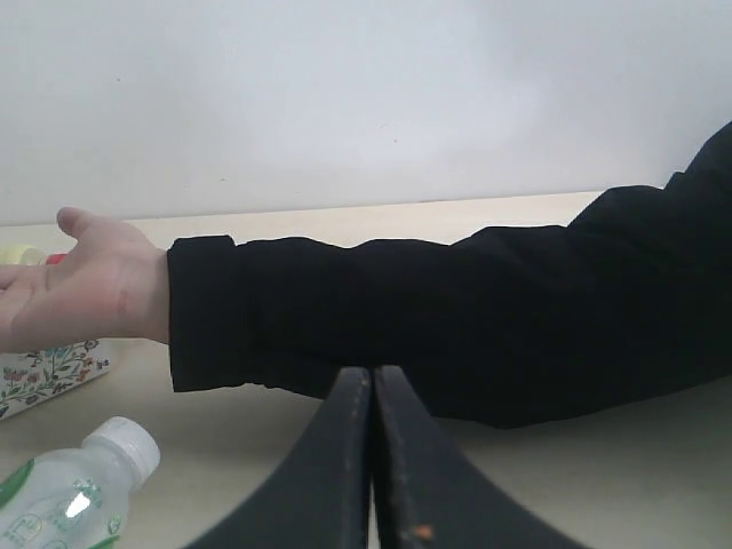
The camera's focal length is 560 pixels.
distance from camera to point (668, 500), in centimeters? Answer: approx. 31.0 centimeters
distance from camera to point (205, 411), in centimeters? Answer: approx. 39.7 centimeters
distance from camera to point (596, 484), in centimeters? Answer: approx. 32.2 centimeters
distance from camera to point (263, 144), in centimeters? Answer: approx. 65.3 centimeters
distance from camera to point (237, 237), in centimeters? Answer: approx. 62.8 centimeters
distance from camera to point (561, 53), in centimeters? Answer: approx. 62.8 centimeters
